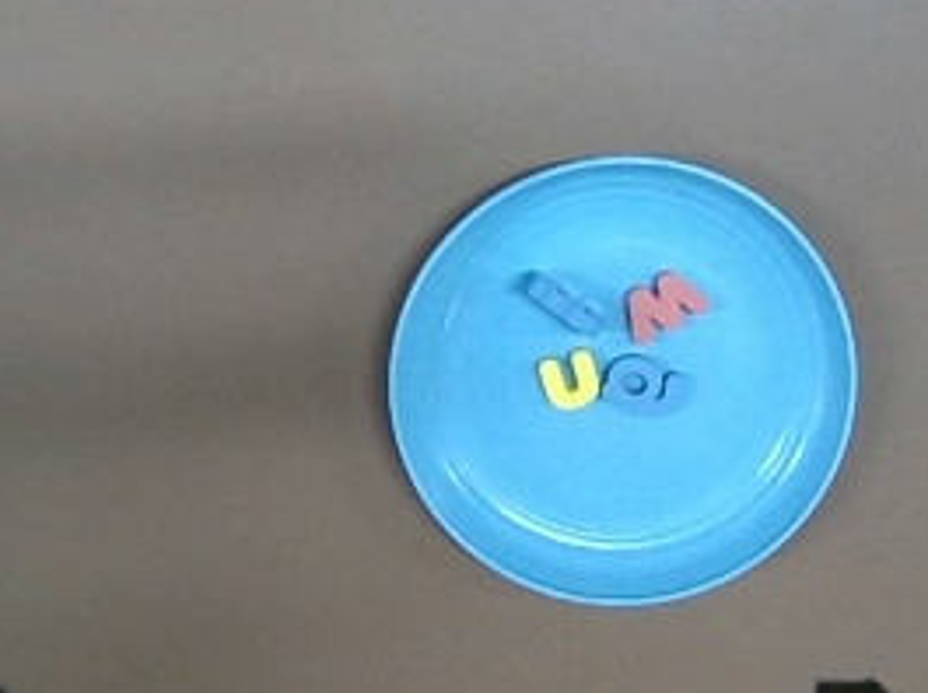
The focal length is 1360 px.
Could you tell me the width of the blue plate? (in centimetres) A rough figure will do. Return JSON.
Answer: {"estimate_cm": 20}
